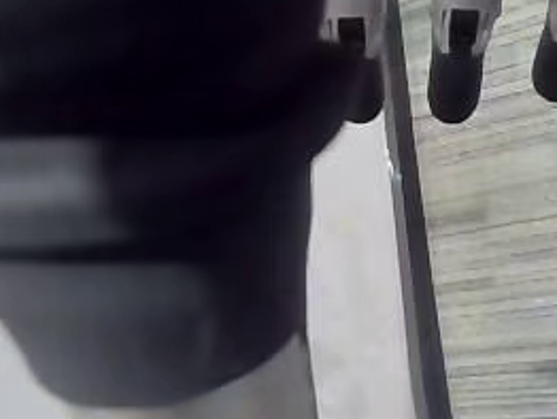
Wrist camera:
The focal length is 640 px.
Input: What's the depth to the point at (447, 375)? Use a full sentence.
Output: In camera coordinates, the point at (447, 375) has a depth of 63.1 centimeters.
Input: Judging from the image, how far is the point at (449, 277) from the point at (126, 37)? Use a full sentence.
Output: As the crow flies, the point at (449, 277) to the point at (126, 37) is 63.6 centimeters.
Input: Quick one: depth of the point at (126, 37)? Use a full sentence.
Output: In camera coordinates, the point at (126, 37) has a depth of 5.1 centimeters.
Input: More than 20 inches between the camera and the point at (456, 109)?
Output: No
